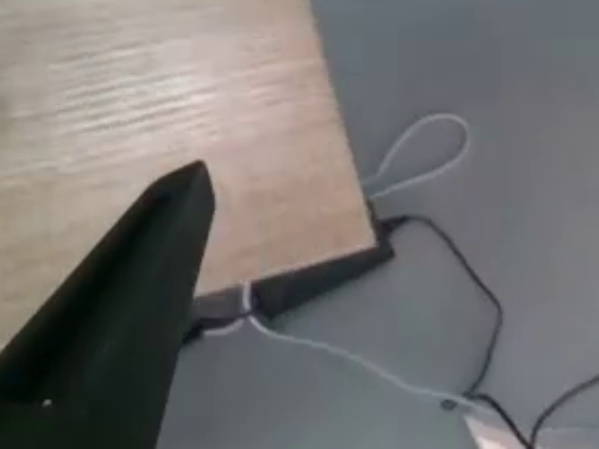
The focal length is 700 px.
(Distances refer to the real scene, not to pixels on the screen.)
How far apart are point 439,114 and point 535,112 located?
16.0cm

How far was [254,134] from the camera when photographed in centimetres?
30.4

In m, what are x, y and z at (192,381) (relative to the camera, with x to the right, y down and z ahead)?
(-0.133, 0.204, 0.960)

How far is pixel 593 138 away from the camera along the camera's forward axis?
1.060 meters

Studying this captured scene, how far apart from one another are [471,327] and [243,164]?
2.572 ft

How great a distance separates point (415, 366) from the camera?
1000 mm

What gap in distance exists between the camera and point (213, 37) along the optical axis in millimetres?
306

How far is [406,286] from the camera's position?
1006 mm

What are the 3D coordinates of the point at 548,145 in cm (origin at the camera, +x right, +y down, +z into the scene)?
(39.0, -12.5, 105.0)

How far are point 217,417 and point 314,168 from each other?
0.720m

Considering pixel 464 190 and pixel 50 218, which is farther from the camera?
pixel 464 190

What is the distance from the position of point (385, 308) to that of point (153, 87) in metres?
0.744

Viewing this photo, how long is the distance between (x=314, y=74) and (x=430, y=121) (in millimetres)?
753

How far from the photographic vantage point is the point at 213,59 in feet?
1.002

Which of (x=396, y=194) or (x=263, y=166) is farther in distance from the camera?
(x=396, y=194)

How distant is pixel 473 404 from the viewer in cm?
99.9

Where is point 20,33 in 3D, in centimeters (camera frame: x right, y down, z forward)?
(-10.6, -7.5, 29.6)

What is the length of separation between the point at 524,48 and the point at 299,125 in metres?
0.863

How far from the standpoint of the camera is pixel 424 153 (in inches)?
40.42

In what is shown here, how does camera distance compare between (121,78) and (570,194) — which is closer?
(121,78)

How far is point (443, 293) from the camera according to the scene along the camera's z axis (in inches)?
39.87
